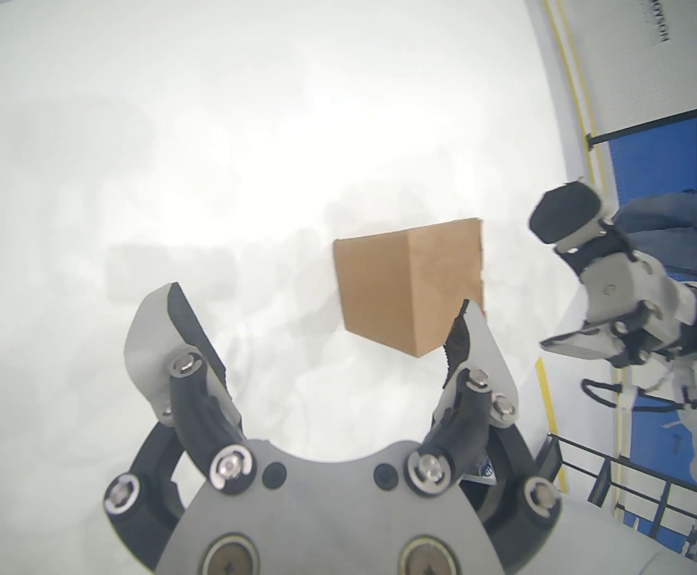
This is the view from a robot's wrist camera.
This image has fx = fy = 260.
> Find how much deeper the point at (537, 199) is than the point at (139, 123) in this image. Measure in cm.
Taking the point at (139, 123) as the reference, the point at (537, 199) is farther away by 26.8 cm.
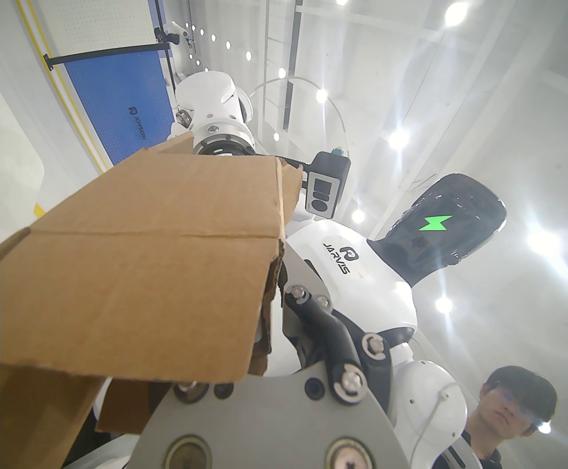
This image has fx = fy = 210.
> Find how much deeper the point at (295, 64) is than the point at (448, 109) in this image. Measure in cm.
Taking the point at (448, 109) as the reference, the point at (295, 64) is farther away by 138.1 cm.
